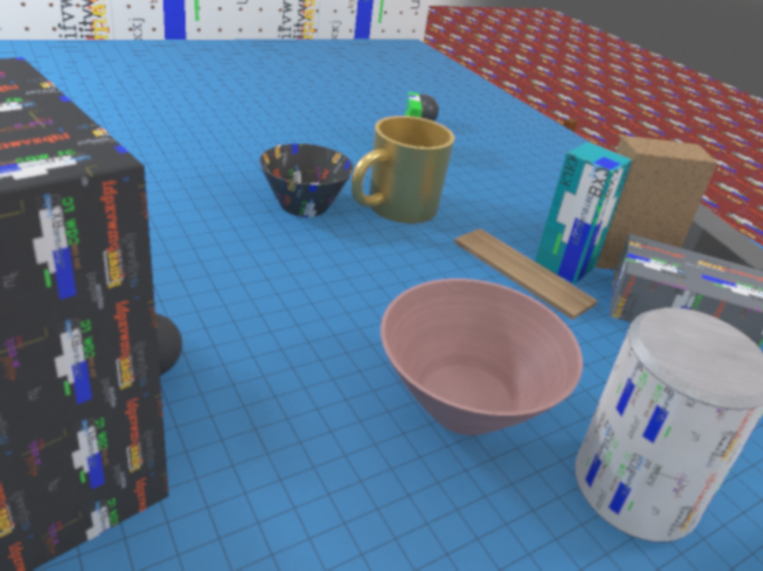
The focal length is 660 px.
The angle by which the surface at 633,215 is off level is 90°.
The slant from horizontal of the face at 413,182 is 88°.
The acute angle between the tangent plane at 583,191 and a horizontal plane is 90°.
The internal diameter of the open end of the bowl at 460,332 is 12 centimetres.
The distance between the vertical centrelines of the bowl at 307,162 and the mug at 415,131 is 9 centimetres.
